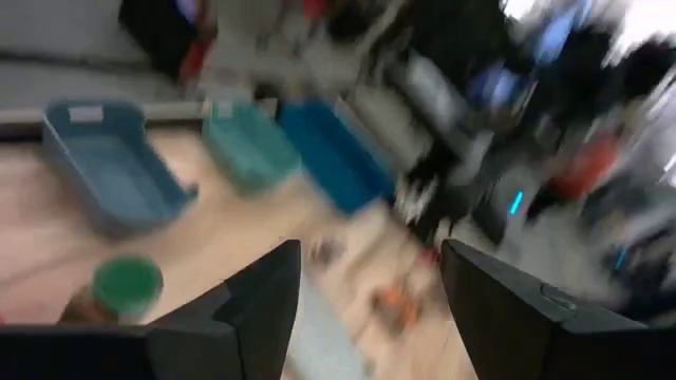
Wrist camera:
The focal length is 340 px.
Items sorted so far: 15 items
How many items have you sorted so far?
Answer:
I have sorted 15 items so far.
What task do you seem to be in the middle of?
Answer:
I seem to be moving over a table of bins and small items, perhaps to pick up or sort things, but the blur makes the exact task unclear.
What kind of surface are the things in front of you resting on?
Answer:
A light wood-coloured tabletop
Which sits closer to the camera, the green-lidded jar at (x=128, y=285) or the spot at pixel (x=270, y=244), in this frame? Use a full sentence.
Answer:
Checking the green-lidded jar at (x=128, y=285) against the spot at pixel (x=270, y=244), the one with less depth is the green-lidded jar at (x=128, y=285).
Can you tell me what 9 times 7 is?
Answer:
9 times 7 is 63.
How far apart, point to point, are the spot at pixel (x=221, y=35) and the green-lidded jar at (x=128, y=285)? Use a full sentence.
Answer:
Going straight from the spot at pixel (x=221, y=35) to the green-lidded jar at (x=128, y=285) covers 289.5 cm.
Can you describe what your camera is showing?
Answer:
It is a blurry, tilted view past two dark gripper fingers of a light tabletop with blue and teal bins, a round green-topped object and some small items, with a cluttered room behind.
